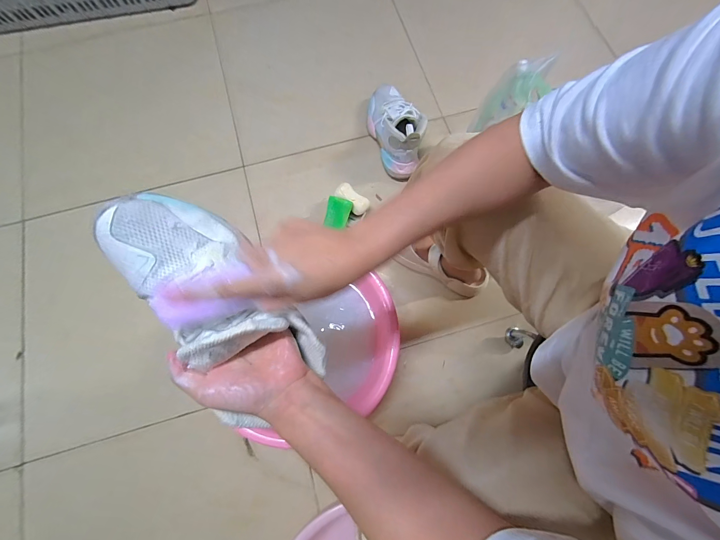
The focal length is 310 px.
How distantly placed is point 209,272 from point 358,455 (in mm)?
222

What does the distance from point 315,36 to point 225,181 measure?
0.583 m

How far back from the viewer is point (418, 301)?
0.786 meters

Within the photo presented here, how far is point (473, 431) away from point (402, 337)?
0.379 metres

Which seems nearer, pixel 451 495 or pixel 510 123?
pixel 451 495

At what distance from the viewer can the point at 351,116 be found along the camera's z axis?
0.944m

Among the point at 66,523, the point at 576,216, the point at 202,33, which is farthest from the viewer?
the point at 202,33

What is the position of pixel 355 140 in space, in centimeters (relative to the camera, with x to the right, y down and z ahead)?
(-1.4, -38.1, 92.5)

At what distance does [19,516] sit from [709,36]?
124.8 centimetres

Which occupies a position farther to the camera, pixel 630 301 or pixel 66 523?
pixel 66 523

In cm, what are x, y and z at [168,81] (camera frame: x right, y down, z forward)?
(-65.2, -64.1, 107.0)

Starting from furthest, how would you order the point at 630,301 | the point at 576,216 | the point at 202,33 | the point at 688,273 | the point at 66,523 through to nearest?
1. the point at 202,33
2. the point at 66,523
3. the point at 576,216
4. the point at 630,301
5. the point at 688,273

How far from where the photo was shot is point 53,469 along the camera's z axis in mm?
690

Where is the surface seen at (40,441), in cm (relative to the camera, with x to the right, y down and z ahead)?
(-71.9, 38.5, 70.7)

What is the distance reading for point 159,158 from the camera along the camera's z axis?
106.5cm

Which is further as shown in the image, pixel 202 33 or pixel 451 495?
pixel 202 33

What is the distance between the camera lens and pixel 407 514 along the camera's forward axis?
23.3 centimetres

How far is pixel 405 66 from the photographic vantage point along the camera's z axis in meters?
1.057

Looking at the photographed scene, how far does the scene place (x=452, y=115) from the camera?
955mm

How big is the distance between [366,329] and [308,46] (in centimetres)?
94.5

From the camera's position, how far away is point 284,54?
103.1 centimetres

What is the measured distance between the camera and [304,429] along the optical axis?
0.888 feet

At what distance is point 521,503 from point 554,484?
5.4 cm
